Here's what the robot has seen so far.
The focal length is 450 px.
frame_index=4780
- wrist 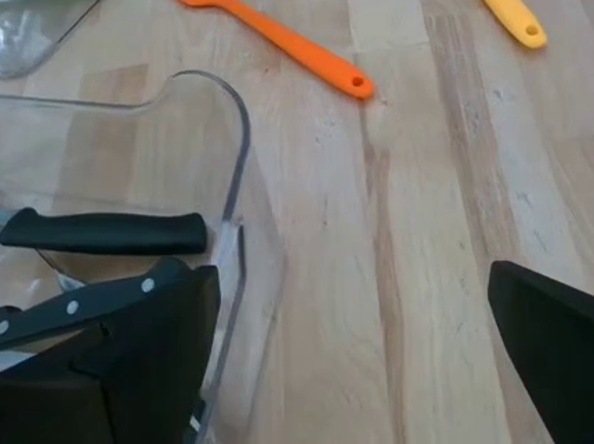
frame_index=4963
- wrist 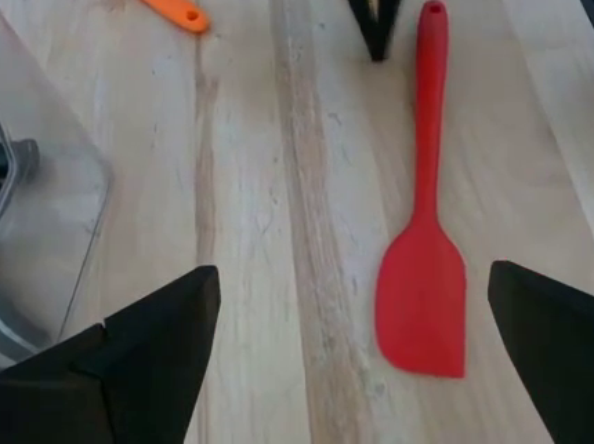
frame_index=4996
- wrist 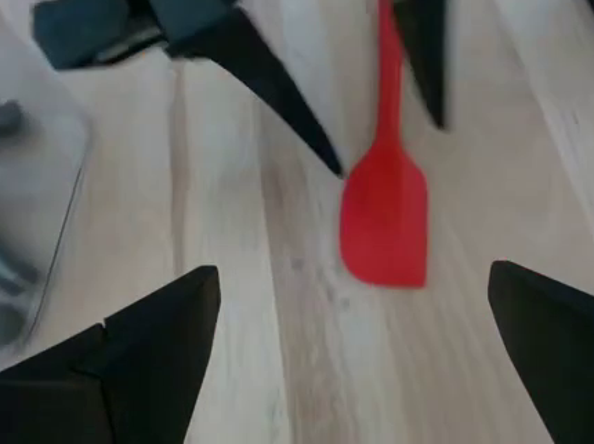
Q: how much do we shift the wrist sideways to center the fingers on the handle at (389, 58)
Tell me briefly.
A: About 3.0 cm to the right.
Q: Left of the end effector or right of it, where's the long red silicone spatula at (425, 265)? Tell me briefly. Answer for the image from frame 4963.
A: Right, that's it.
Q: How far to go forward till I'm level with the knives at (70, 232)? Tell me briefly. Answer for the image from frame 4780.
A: Roughly 10.3 cm ahead of the tips.
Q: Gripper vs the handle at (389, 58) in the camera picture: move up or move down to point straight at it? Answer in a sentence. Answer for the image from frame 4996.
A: Head up to aim at the handle at (389, 58).
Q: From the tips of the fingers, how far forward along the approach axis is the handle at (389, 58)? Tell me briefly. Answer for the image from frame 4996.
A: 14.3 cm along the approach axis.
